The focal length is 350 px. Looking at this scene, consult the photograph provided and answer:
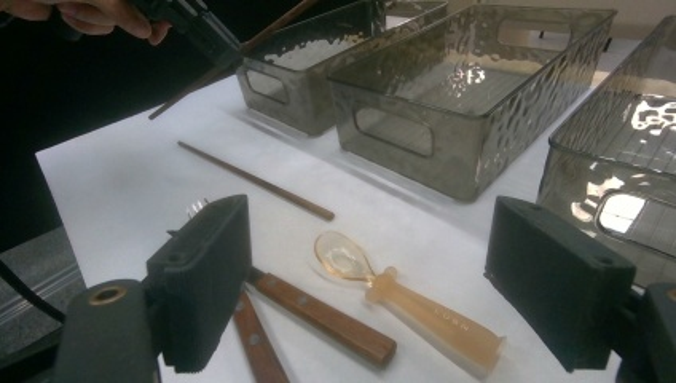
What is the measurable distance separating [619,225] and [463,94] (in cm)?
25.7

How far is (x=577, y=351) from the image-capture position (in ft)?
0.238

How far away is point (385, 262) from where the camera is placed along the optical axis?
0.787 ft

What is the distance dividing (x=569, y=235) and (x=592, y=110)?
0.206 meters

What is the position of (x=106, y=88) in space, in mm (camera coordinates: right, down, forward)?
(-706, -314, 1049)

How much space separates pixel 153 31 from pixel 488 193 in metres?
0.308

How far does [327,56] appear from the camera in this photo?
1.766 feet

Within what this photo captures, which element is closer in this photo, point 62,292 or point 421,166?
point 421,166

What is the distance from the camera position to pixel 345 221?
27.7 cm

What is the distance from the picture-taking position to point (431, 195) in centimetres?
28.5

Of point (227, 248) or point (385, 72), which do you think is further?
point (385, 72)

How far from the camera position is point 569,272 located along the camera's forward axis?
0.073 m

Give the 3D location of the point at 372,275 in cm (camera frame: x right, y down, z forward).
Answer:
(2.3, 5.6, 23.3)

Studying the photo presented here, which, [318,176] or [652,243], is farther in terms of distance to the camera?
[318,176]

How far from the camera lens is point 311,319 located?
8.01 inches

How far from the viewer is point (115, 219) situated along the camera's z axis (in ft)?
1.053

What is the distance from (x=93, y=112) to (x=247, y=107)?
0.888 meters
